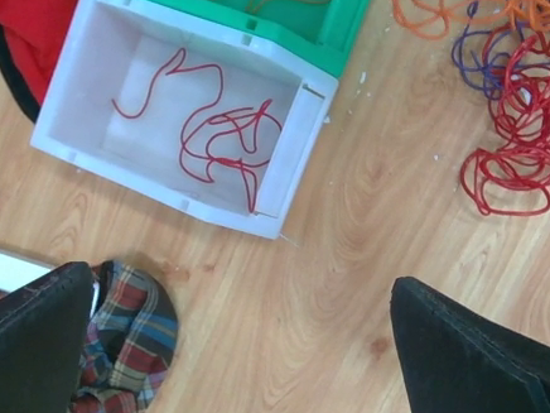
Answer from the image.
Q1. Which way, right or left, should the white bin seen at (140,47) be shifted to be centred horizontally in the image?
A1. right

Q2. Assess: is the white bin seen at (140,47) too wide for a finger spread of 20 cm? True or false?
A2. false

